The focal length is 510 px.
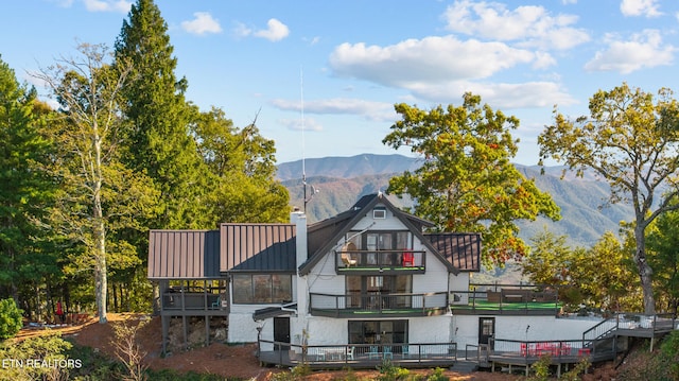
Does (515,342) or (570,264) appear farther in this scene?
(570,264)

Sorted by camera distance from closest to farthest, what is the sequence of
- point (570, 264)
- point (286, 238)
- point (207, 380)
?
point (207, 380), point (286, 238), point (570, 264)

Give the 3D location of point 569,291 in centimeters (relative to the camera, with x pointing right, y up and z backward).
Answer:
(1380, -606, -3047)

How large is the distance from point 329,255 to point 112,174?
13.8 meters

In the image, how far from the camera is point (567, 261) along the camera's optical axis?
3491 cm

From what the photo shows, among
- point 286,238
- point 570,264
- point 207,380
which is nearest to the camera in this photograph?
point 207,380

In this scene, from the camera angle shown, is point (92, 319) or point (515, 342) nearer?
point (515, 342)

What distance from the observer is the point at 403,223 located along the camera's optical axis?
26125 mm

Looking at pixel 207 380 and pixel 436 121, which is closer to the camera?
pixel 207 380

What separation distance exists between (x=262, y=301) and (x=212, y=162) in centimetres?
2087

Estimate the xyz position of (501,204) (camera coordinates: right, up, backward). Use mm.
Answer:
(9649, -823, -30234)

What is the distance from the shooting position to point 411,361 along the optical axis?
2430 centimetres

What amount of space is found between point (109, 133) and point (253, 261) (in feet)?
43.0

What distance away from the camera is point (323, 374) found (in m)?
23.5

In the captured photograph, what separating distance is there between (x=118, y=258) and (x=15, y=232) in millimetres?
6043

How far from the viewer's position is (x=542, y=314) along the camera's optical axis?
86.9ft

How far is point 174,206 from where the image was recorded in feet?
111

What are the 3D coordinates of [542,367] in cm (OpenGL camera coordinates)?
(823, -718, -2053)

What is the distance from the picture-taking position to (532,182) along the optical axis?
31438mm

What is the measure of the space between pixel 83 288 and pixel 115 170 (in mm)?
12500

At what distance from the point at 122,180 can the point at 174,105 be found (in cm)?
653

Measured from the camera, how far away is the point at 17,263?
1209 inches

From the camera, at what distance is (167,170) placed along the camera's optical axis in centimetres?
3347
